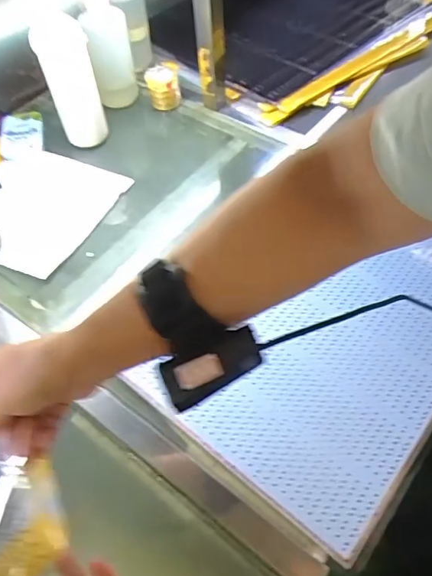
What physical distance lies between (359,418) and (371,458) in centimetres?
4.2

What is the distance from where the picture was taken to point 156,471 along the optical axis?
0.471 meters

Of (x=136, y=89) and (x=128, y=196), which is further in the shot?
(x=136, y=89)

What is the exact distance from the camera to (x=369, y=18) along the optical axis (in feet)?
3.299

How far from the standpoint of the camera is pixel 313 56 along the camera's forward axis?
2.958 ft

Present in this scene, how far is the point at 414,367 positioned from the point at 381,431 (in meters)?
0.086

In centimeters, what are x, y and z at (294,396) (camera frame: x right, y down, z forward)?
(8.5, 11.7, 51.0)

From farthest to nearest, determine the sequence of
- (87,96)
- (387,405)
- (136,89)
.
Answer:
1. (136,89)
2. (87,96)
3. (387,405)

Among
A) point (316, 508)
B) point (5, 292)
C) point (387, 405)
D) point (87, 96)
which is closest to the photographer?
point (316, 508)

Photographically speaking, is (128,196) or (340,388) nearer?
(340,388)

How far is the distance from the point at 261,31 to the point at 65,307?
69.9cm

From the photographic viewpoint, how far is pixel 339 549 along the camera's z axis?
425 millimetres

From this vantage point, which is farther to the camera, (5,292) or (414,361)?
(5,292)

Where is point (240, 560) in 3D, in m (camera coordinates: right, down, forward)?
(0.022, 0.246, 0.428)

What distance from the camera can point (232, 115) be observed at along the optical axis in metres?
0.817

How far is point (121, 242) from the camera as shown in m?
0.658

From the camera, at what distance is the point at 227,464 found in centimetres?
47.2

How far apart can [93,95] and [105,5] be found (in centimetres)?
14.4

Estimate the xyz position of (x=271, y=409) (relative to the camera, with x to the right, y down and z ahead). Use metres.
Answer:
(0.059, 0.129, 0.502)

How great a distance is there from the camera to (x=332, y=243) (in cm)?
29.8

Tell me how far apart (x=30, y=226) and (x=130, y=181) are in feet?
0.527

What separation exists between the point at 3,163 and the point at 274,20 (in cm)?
63.4

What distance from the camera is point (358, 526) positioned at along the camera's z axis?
1.426 feet
